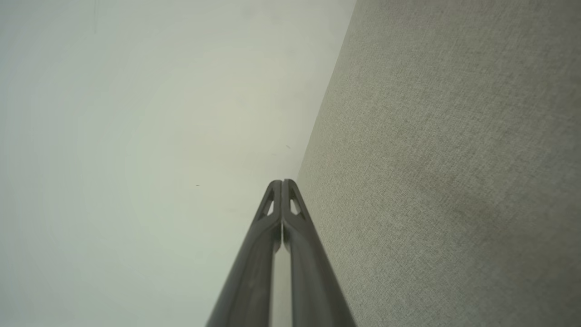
Prompt: What's the z-distance of the spot at pixel (104, 259) from the camera? Answer in inches. Use a full sentence.
Response: The spot at pixel (104, 259) lies at roughly 28.2 in from the camera.

Prompt: Quick one: depth of the spot at pixel (185, 238)? Answer in inches. Use a full sentence.
Response: The photo places the spot at pixel (185, 238) at a depth of 30.3 in.

Prompt: Report the depth value at the spot at pixel (533, 269). Answer in inches. Use a full sentence.
Response: As far as I can tell, the spot at pixel (533, 269) is 4.0 in from the camera.

Prompt: Are the camera and the spot at pixel (269, 52) less than 40 in apart? Return a boolean.
Response: true

Prompt: What's the depth of the spot at pixel (384, 293) in this frame? Answer in inches. Use a full sentence.
Response: The distance between the lens and the spot at pixel (384, 293) is 7.3 in.

Prompt: The spot at pixel (216, 278) or the spot at pixel (187, 140), which one's closer? Use a full sentence.
Response: Out of the spot at pixel (187, 140) and the spot at pixel (216, 278), closest to the camera is the spot at pixel (187, 140).

Prompt: What is the direct line distance between the spot at pixel (384, 293) and the spot at pixel (187, 140)? Answer in inches. Use a full sentence.
Response: From the spot at pixel (384, 293) to the spot at pixel (187, 140) it is 23.9 in.

